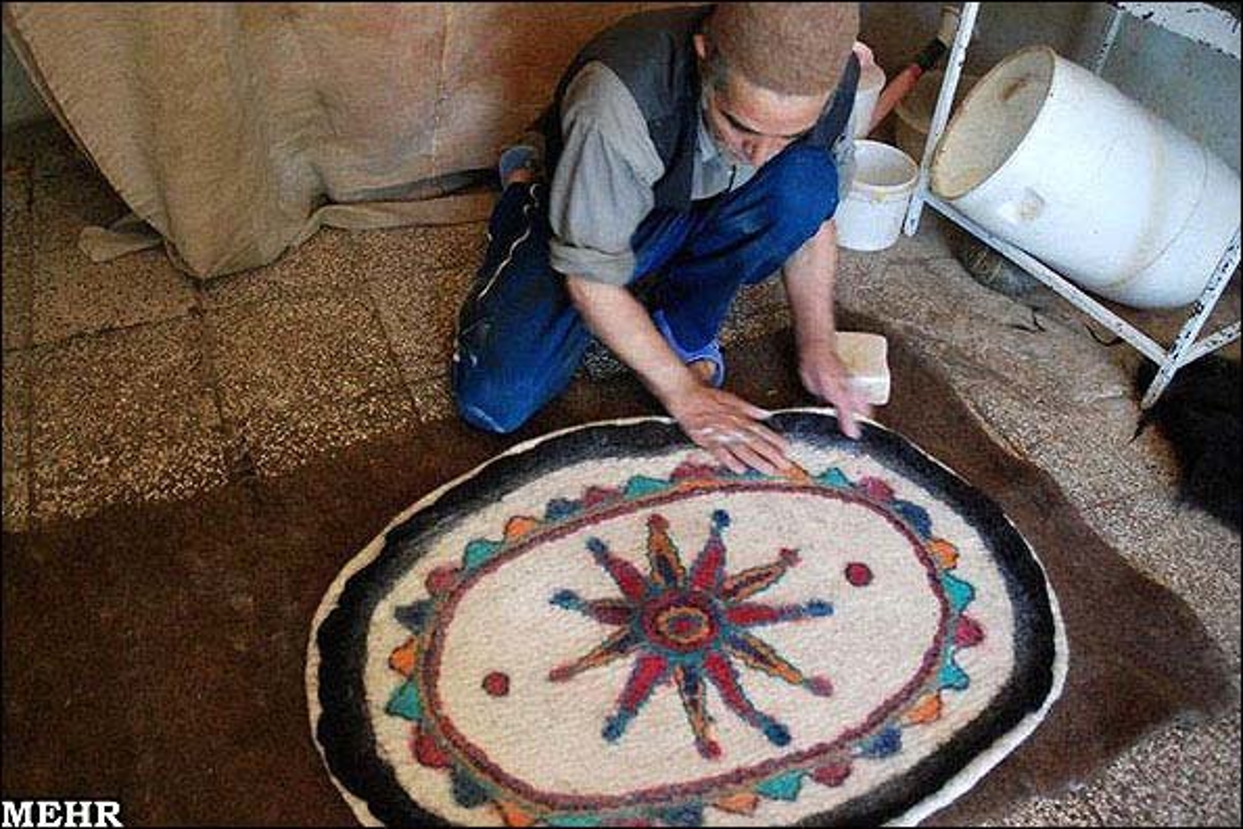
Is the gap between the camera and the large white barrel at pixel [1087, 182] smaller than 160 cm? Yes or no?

No.

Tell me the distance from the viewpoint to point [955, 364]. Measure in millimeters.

2468

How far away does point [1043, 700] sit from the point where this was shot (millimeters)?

1983

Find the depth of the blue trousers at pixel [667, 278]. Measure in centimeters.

233.6

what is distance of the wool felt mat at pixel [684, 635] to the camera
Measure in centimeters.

200.6

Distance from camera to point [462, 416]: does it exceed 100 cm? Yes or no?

Yes.

